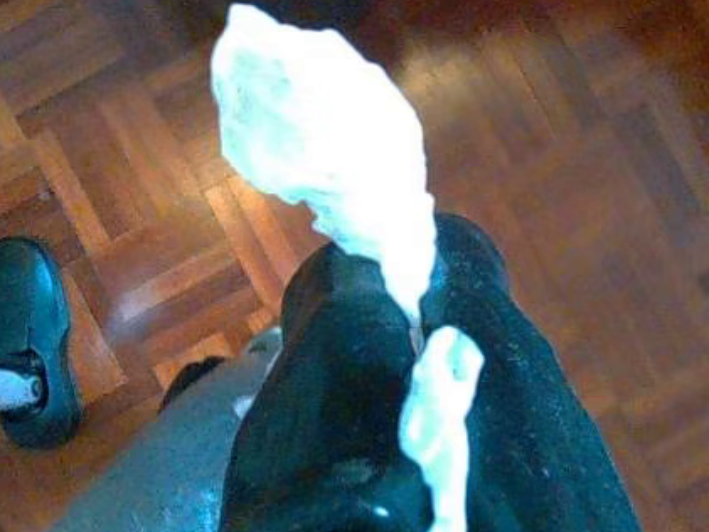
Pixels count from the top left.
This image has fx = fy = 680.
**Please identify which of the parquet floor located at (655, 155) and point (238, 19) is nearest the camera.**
point (238, 19)

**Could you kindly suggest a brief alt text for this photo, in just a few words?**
Crumpled white material above a wooden floor

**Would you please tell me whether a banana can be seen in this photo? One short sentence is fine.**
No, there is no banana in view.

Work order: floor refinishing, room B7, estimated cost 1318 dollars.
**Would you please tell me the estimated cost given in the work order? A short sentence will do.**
The estimated cost is 1318 dollars.

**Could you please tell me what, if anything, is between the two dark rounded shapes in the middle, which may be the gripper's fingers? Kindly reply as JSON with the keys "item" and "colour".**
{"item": "soft, crumpled-looking material", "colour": "white"}

